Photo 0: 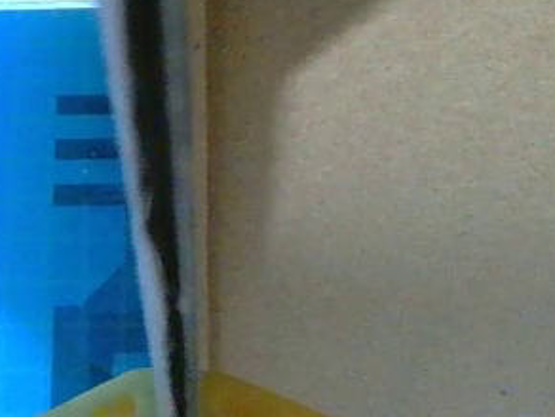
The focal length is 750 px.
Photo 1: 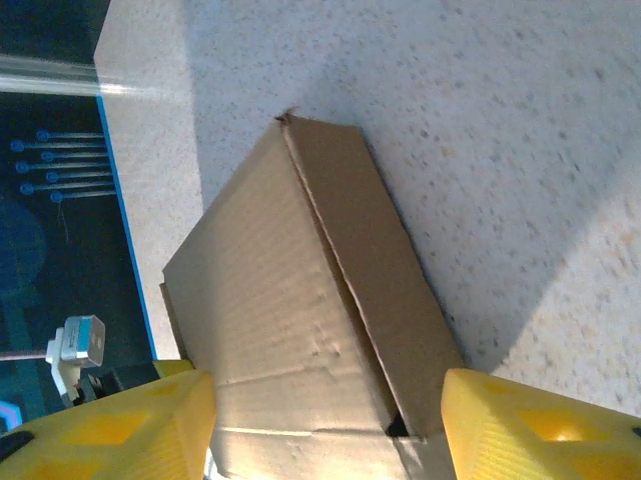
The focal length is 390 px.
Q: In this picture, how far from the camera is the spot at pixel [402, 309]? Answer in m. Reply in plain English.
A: Close to 0.188 meters.
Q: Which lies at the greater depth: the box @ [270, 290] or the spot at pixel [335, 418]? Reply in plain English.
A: The box @ [270, 290], I'd say.
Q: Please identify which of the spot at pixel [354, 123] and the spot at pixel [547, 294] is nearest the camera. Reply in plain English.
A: The spot at pixel [547, 294] is nearer.
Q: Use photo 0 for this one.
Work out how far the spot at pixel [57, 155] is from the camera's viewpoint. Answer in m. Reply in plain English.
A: Approximately 0.668 meters.
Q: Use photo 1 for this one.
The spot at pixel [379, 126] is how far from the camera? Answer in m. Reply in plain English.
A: About 0.220 meters.
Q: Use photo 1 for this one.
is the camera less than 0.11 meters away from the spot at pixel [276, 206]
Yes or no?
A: no
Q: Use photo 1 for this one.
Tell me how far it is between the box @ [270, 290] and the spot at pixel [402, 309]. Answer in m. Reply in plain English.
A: approx 0.074 meters
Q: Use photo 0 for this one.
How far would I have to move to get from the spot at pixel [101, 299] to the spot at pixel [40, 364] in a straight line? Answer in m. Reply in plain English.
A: ~0.075 meters
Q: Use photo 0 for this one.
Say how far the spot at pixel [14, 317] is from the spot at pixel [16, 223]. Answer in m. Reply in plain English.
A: My estimate is 0.082 meters.
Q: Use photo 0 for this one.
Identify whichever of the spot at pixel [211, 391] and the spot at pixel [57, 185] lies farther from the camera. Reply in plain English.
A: My answer is the spot at pixel [57, 185].
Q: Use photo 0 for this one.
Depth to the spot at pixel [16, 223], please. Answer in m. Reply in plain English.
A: The spot at pixel [16, 223] sits about 0.653 meters away.
